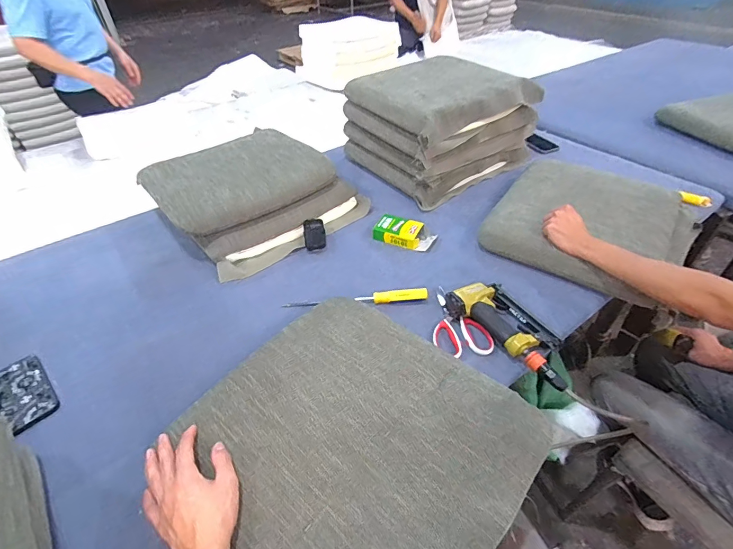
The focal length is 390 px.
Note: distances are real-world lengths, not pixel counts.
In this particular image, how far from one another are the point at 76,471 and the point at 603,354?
1.618 metres

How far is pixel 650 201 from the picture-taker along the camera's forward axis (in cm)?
98.0

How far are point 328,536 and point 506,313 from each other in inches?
19.75

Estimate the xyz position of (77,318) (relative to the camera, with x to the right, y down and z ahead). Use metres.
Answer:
(-0.612, 0.094, 0.830)

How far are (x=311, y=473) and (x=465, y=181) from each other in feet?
3.035

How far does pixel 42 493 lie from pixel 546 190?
3.848 ft

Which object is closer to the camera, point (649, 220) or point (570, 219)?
point (570, 219)

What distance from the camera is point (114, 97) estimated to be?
1.835 meters

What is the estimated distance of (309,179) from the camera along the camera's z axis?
1028 millimetres

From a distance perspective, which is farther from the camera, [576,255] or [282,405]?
[576,255]

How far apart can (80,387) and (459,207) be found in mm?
955

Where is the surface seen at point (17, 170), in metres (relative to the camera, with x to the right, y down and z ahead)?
(-1.483, -0.442, 1.665)

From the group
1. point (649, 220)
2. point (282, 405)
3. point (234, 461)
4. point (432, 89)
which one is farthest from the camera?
point (432, 89)

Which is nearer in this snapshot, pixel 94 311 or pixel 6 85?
pixel 94 311

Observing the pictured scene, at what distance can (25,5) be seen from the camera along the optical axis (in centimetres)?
166.3

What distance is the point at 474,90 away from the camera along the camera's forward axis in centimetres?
107.4

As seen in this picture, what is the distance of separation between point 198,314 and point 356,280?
345 mm

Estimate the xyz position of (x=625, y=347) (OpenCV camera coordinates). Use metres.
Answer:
(0.963, 0.271, 1.457)

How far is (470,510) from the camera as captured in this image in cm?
47.8

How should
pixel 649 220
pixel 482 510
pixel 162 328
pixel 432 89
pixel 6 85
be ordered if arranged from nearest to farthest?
pixel 482 510 < pixel 162 328 < pixel 649 220 < pixel 432 89 < pixel 6 85

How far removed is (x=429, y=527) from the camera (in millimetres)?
468

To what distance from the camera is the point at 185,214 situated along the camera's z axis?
2.923 ft

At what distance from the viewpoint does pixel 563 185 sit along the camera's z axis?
1034mm
